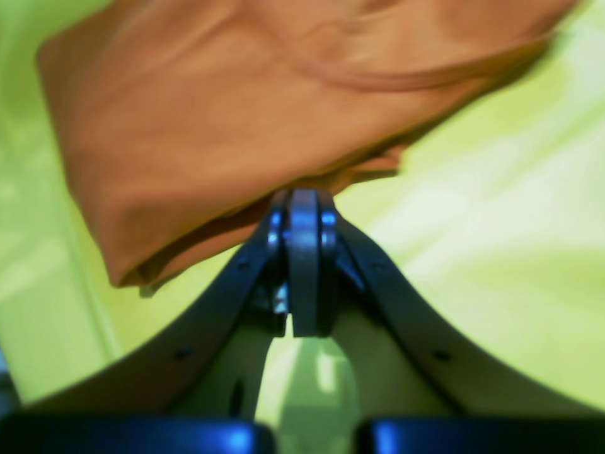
[request] From where this photo was taken, how far away is the spot at (66,294)? Use meters. Reply in plain English.
[reply] By my estimate, the spot at (66,294) is 0.204 m from the camera.
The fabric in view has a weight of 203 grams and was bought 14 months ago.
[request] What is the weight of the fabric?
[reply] The fabric weighs 203 grams.
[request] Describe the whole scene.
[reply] A dark gripper reaches up from the bottom of the view toward a piece of brownish-orange fabric. The fabric looks folded and lies on a pale yellow-green surface. The picture is rather blurry.
[request] How far is the spot at (352,31) from where the picture was taken? Use meters. Reply in plain English.
[reply] The distance from the camera to the spot at (352,31) is 0.206 m.
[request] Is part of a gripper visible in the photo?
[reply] Yes, at the bottom
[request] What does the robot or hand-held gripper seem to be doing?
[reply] Handling or folding a cloth
[request] Where along the depth axis is the spot located at (230,120), counting from the camera? Use meters. Reply in plain English.
[reply] In camera coordinates, the spot located at (230,120) has a depth of 0.197 m.
